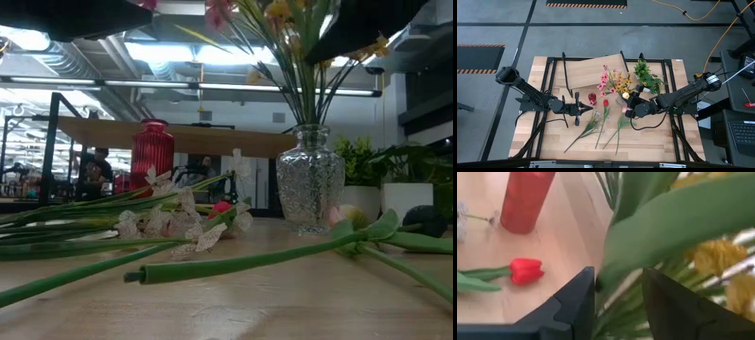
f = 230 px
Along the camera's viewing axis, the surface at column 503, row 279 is 28.9 centimetres out.
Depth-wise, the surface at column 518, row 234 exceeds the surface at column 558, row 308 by 26.5 centimetres.
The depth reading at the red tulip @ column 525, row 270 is 28.1 centimetres.
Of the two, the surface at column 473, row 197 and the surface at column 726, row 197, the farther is the surface at column 473, row 197.
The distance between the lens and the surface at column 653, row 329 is 9.3 centimetres.
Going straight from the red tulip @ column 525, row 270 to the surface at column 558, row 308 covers 22.9 centimetres.
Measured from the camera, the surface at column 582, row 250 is 37.5 centimetres away.
